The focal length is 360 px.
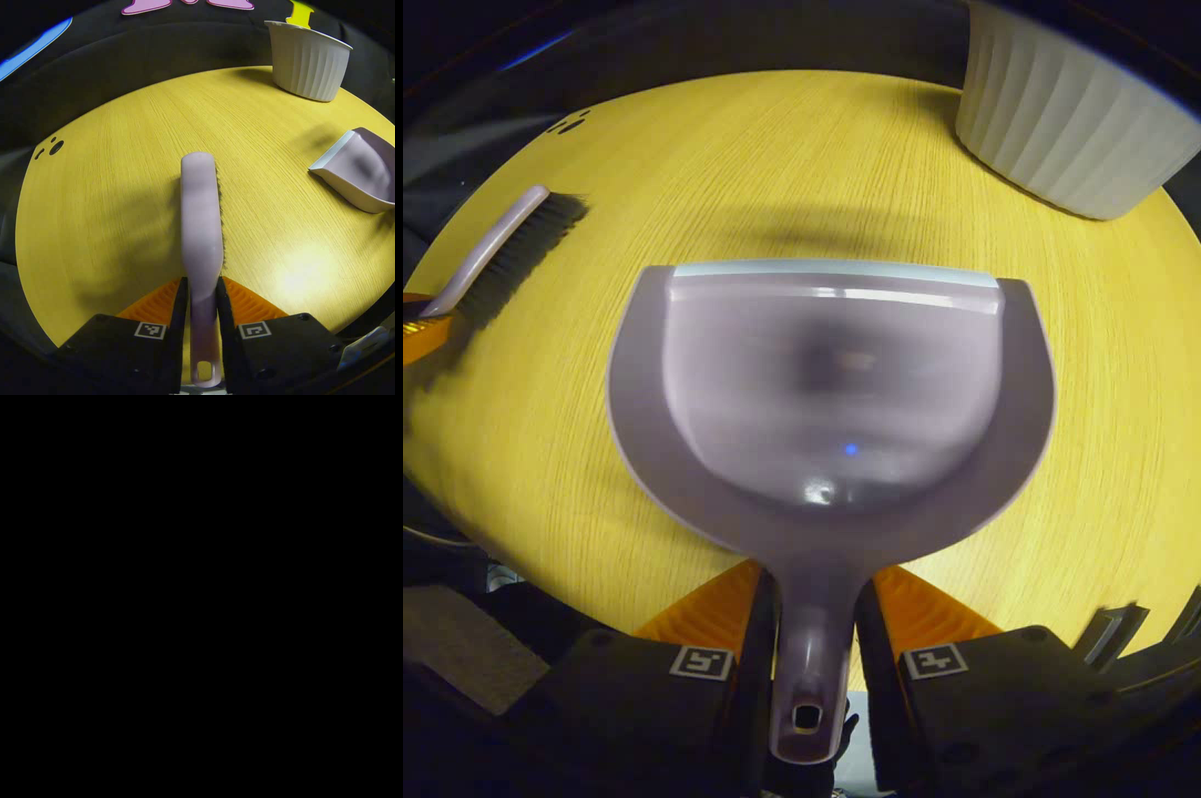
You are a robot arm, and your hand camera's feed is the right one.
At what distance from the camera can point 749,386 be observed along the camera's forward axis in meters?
0.164

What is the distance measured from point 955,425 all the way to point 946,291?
0.237ft

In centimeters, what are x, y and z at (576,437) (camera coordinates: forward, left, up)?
(17.7, 13.3, -2.4)

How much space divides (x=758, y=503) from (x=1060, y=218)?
0.306 m

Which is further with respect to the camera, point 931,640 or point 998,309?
point 998,309

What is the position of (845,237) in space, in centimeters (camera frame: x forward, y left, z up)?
(19.1, -2.5, 10.9)

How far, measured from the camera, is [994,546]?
147mm

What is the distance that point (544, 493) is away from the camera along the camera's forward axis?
17.2 centimetres

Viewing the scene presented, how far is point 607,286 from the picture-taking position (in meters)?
0.194

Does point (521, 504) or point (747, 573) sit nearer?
point (747, 573)

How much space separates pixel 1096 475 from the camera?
14.5cm

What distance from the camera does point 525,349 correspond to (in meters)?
0.192

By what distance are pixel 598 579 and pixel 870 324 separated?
224 mm

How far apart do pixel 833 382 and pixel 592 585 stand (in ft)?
0.653

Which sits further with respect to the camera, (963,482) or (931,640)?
(963,482)

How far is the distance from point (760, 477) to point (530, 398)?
170 millimetres

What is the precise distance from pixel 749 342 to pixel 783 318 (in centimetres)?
2.0

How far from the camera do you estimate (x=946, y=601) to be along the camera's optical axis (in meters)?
0.091

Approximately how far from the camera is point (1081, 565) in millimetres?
138

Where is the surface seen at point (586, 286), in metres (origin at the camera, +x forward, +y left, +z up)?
(0.197, 0.146, 0.087)

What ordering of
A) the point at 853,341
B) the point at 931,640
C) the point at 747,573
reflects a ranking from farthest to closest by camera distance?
the point at 853,341
the point at 747,573
the point at 931,640

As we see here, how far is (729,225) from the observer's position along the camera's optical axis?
0.198 metres

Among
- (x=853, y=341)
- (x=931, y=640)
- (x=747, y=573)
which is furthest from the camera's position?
(x=853, y=341)
